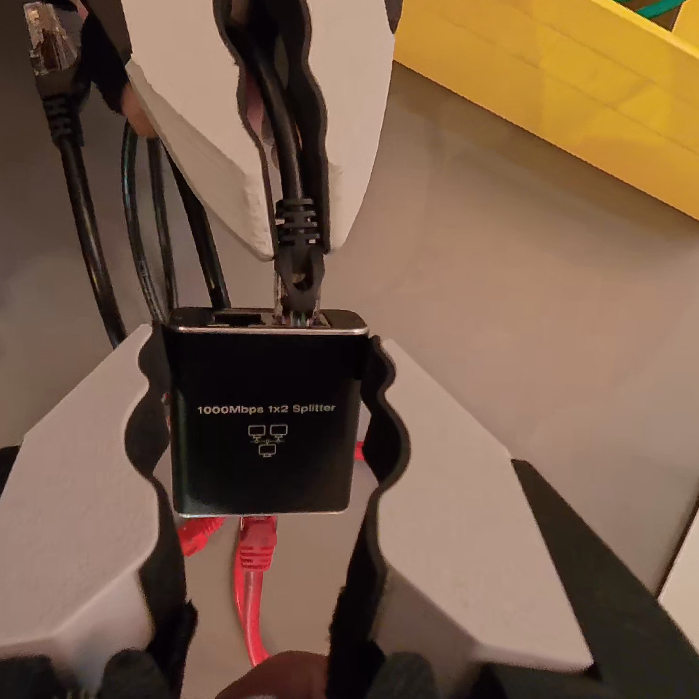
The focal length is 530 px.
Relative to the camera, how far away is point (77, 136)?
144mm

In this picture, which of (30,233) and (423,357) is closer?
(30,233)

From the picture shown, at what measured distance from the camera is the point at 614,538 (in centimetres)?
34.4

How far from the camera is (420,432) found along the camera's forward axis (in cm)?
9.8

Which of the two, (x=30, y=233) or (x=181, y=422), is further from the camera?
(x=30, y=233)

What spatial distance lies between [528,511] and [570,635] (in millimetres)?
20

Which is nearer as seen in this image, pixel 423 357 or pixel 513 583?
pixel 513 583

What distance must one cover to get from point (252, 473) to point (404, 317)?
192 millimetres

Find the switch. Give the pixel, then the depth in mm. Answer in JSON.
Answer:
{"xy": [265, 419], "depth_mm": 140}

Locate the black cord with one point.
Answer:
(289, 157)

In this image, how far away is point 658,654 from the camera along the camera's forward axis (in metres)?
0.066

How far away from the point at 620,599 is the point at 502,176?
30.9cm

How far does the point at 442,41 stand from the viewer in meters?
0.302

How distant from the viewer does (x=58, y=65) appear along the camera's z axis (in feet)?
0.469

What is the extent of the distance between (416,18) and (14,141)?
0.721 ft

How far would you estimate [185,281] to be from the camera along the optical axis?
28.6 centimetres

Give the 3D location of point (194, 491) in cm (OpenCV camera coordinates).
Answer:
(-4.4, 4.0, 14.1)

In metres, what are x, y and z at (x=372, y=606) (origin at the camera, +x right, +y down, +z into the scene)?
(0.003, 0.036, 0.072)

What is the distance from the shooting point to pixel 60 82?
141mm
